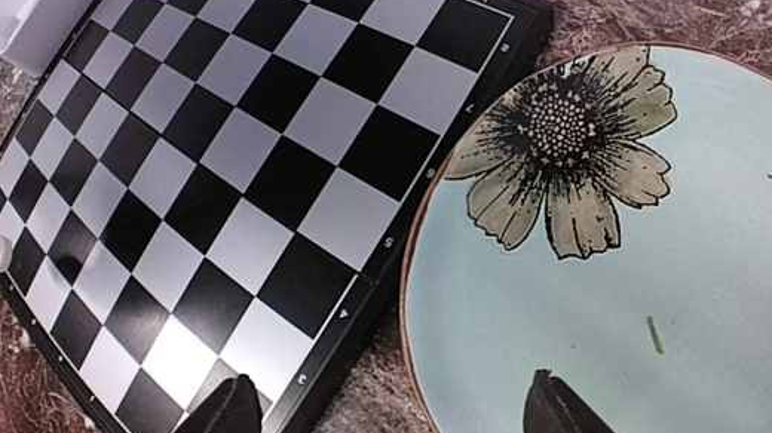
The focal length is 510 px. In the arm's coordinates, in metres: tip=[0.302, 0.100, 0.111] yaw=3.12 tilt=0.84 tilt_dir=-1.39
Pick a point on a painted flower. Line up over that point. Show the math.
Painted flower: pixel (557, 147)
Where the gripper would land: (444, 376)
Error right in the image ≈ 0.047 m
Error up in the image ≈ 0.087 m
Image right, in the arm's axes = (cos(yaw), sin(yaw)) = (cos(3.12), sin(3.12)) = (-1.000, 0.022)
Image up, in the arm's axes = (-sin(yaw), cos(yaw)) = (-0.022, -1.000)
Move = error right · image right + error up · image up = 0.047 · (-1.000, 0.022) + 0.087 · (-0.022, -1.000) = (-0.049, -0.086) m
Target = tip + move = (0.302, 0.100) + (-0.049, -0.086) = (0.253, 0.014) m
Distance to move = √((-0.049)² + (-0.086)²) = 0.099 m
Lined up already (within 0.02 m)? 0.099 ≥ 0.02, so no
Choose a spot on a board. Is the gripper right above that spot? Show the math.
Board: pixel (207, 183)
Where the gripper would land: (444, 376)
Error right in the image ≈ -0.107 m
Error up in the image ≈ 0.081 m
Image right, in the arm's axes = (cos(yaw), sin(yaw)) = (cos(3.12), sin(3.12)) = (-1.000, 0.022)
Image up, in the arm's axes = (-sin(yaw), cos(yaw)) = (-0.022, -1.000)
Move = error right · image right + error up · image up = -0.107 · (-1.000, 0.022) + 0.081 · (-0.022, -1.000) = (0.105, -0.083) m
Target = tip + move = (0.302, 0.100) + (0.105, -0.083) = (0.407, 0.017) m
Distance to move = √(0.105² + (-0.083)²) = 0.134 m
Lined up (within 0.02 m)? 0.134 ≥ 0.02, so no
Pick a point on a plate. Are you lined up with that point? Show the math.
Plate: pixel (649, 229)
Where the gripper would land: (444, 376)
Error right in the image ≈ 0.082 m
Error up in the image ≈ 0.051 m
Image right, in the arm's axes = (cos(yaw), sin(yaw)) = (cos(3.12), sin(3.12)) = (-1.000, 0.022)
Image up, in the arm's axes = (-sin(yaw), cos(yaw)) = (-0.022, -1.000)
Move = error right · image right + error up · image up = 0.082 · (-1.000, 0.022) + 0.051 · (-0.022, -1.000) = (-0.083, -0.049) m
Target = tip + move = (0.302, 0.100) + (-0.083, -0.049) = (0.219, 0.051) m
Distance to move = √((-0.083)² + (-0.049)²) = 0.096 m
Lined up (within 0.02 m)? 0.096 ≥ 0.02, so no
